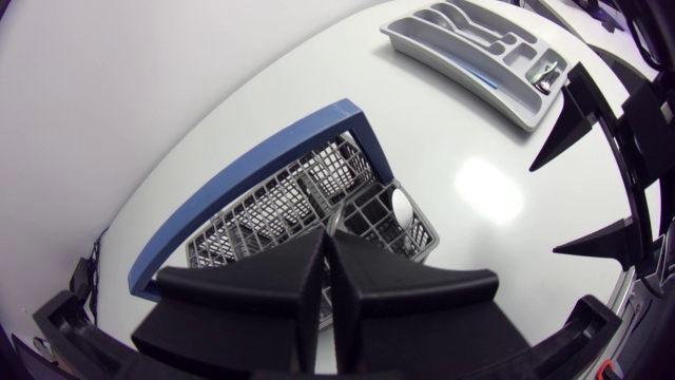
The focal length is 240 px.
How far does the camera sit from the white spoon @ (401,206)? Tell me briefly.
The white spoon @ (401,206) sits 0.151 meters from the camera.
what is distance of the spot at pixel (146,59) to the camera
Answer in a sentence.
The range from the camera to the spot at pixel (146,59) is 0.395 meters.
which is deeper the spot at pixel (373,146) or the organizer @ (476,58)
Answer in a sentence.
Between the spot at pixel (373,146) and the organizer @ (476,58), the object deeper in the scene is the organizer @ (476,58).
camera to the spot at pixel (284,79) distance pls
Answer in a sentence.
Along the camera's viewing axis, the spot at pixel (284,79) is 0.533 meters out.
